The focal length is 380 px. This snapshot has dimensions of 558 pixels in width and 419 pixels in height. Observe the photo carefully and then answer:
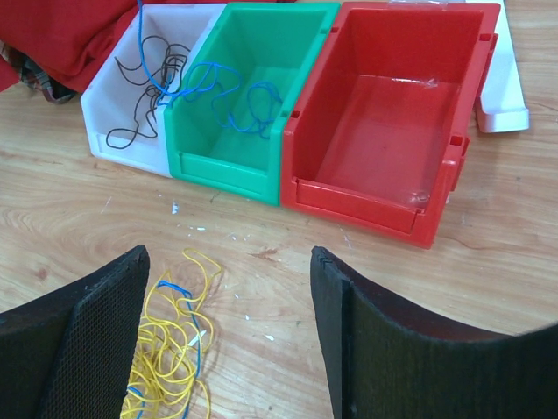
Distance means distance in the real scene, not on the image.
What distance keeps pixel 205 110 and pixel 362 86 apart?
15.8cm

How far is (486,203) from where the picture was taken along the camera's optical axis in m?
0.305

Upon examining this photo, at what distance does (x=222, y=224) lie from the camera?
1.189 ft

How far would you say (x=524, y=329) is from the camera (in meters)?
0.264

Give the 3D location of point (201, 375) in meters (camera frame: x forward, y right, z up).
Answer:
(0.305, -0.064, -0.137)

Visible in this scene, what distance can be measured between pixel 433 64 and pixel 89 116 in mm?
345

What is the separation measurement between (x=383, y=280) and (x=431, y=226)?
6.0 centimetres

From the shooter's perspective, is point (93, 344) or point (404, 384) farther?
point (93, 344)

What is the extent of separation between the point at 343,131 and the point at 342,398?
29.4 cm

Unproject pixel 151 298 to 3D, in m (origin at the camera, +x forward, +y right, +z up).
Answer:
(0.348, -0.122, -0.084)

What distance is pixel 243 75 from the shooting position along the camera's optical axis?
1.359 ft

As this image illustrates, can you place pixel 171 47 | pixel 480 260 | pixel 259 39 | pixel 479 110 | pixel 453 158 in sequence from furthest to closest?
pixel 171 47 → pixel 259 39 → pixel 479 110 → pixel 480 260 → pixel 453 158

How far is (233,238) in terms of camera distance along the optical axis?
0.352 metres

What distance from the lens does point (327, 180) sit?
1.141ft

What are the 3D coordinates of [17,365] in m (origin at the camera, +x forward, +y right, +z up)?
(0.059, -0.044, -0.026)

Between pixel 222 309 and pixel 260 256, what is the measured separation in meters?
0.057

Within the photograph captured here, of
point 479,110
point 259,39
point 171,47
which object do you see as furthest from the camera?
point 171,47

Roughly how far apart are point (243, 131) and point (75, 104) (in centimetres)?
28.8

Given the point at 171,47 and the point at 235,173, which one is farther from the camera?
the point at 171,47

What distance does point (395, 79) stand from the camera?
0.375 m

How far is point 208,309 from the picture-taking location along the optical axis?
0.328m

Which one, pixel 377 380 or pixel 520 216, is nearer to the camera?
pixel 377 380

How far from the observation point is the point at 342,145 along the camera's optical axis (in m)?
0.359
